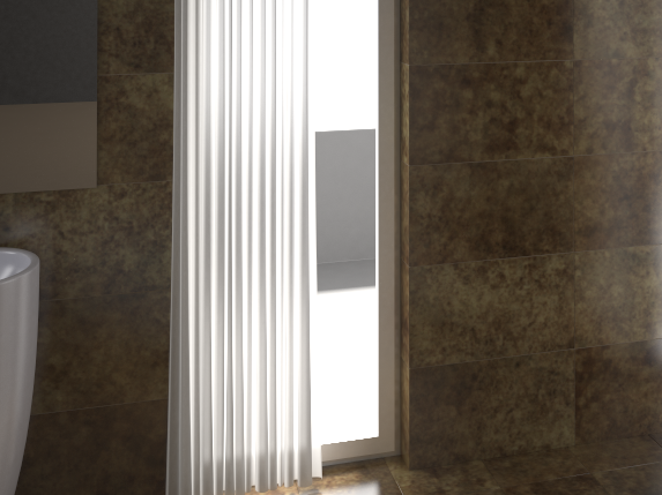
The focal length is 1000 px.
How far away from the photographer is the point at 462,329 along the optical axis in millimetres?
3804

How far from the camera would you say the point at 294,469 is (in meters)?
3.80

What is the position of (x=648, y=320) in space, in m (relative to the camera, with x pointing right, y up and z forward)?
(1.21, -0.28, 3.95)

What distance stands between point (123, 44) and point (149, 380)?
111 centimetres

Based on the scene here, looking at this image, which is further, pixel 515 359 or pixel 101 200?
pixel 515 359

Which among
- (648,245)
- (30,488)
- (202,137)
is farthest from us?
(648,245)

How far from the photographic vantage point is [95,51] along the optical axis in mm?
3284

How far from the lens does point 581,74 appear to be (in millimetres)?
3644

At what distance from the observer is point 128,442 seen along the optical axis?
3.66 meters

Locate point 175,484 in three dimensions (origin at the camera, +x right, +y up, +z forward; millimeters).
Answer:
(-491, -723, 3668)

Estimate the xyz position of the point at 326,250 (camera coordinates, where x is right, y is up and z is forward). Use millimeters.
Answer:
(-26, -13, 6355)

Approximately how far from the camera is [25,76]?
3.27 meters

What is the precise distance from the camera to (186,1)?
326 centimetres

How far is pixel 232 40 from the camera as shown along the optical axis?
3.36 meters

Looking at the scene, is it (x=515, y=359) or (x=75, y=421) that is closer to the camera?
(x=75, y=421)

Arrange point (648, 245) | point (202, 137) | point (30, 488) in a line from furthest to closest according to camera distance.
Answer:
point (648, 245)
point (30, 488)
point (202, 137)

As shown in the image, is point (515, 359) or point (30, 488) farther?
point (515, 359)

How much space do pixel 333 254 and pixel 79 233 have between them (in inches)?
120

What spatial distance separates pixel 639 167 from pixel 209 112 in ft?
5.34

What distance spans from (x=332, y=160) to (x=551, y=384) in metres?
2.62

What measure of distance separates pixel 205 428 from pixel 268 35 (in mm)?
1296

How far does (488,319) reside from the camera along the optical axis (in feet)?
12.5

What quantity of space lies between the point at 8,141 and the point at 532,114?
70.3 inches
